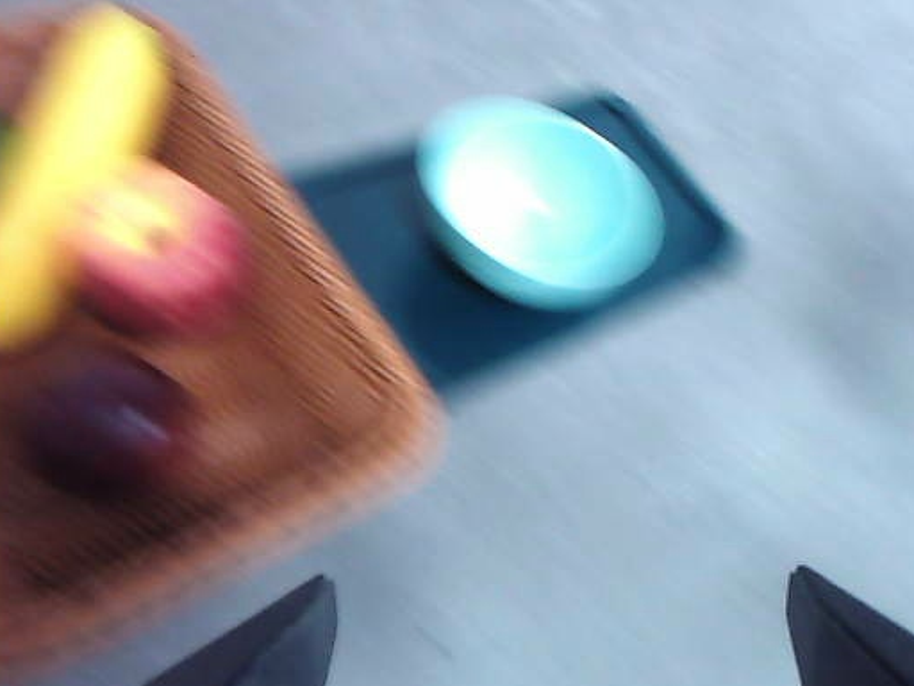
Input: Determine whether the pale green bowl at (541, 209) lies to the right or left of the gripper in image coordinates.
Output: Left.
Input: The wicker basket at (315, 406) to the left of the fingertips? Answer yes or no.
Output: Yes.
Input: depth check: moving the red apple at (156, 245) to the pale green bowl at (541, 209), does it go closer to the camera or farther from it?
Output: Farther.
Input: The pale green bowl at (541, 209) stays put; if you carried the red apple there, would you move it right or left across the image?
Output: Right.
Input: Will the fingertips stop short of the wicker basket at (315, 406) if the gripper is pushed forward 14 centimeters? Answer yes or no.
Output: Yes.
